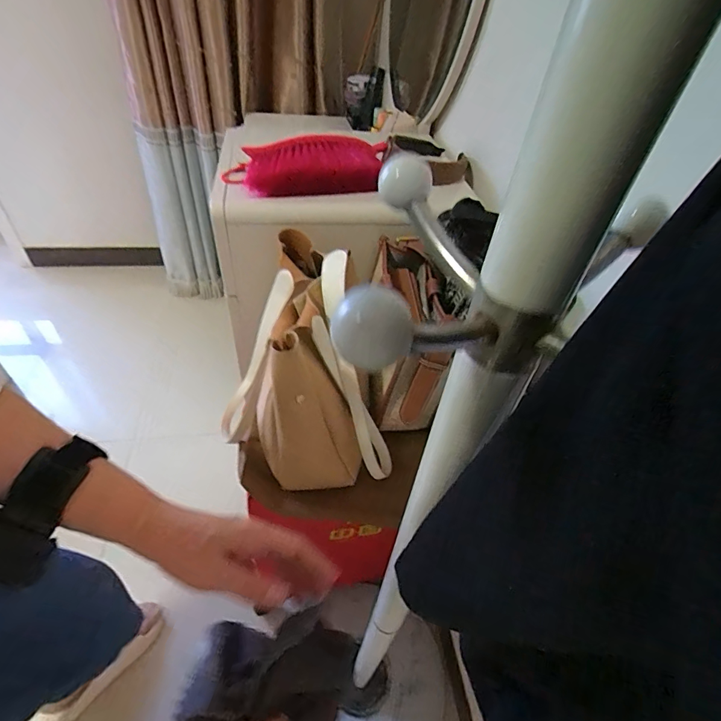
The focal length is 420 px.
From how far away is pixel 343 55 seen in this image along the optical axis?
1288 millimetres

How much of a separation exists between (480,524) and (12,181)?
1935 mm

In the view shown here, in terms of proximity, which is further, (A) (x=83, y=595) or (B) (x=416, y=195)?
(A) (x=83, y=595)

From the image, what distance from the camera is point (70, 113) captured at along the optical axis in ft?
4.552

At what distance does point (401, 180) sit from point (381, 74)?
1.109 metres

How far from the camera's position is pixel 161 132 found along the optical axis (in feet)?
4.123

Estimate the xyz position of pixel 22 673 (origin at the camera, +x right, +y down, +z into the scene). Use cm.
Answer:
(-43.1, 40.0, 53.4)

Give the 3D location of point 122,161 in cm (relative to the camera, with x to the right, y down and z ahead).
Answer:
(-80.7, -67.4, 141.9)

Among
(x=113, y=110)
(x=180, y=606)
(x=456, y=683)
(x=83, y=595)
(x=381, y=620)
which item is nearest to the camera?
(x=381, y=620)

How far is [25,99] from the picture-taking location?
4.398ft

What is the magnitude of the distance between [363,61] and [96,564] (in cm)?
139.9

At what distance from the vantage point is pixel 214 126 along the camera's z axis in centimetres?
121.1

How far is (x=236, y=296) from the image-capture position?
2.178 feet

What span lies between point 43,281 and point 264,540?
2.043 meters

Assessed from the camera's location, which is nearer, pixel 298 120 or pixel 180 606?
pixel 180 606

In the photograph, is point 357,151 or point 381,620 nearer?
point 381,620

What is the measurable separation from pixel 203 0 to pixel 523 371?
1324 mm

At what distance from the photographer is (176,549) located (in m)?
0.315

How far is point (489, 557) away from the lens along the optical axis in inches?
9.92

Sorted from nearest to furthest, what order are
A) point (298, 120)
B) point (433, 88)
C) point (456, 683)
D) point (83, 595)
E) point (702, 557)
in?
point (702, 557)
point (83, 595)
point (456, 683)
point (433, 88)
point (298, 120)

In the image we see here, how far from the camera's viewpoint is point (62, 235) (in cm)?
159.3

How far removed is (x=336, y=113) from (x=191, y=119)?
0.421 metres

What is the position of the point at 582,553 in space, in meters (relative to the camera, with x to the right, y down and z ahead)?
(0.122, 0.106, 0.230)
